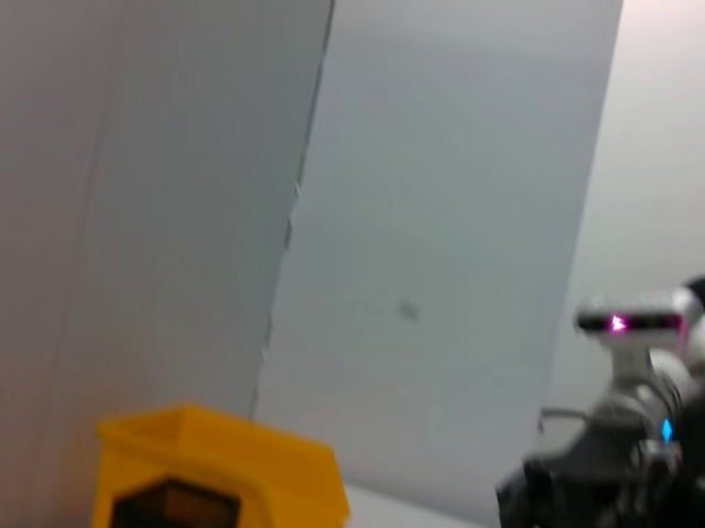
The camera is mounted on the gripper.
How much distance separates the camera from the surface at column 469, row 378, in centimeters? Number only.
92
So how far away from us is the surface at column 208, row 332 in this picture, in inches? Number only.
33
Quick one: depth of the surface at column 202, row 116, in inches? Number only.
29
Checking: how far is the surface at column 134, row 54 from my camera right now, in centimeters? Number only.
64
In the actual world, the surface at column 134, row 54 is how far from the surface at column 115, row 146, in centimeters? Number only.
9
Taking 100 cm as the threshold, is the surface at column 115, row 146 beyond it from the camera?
no
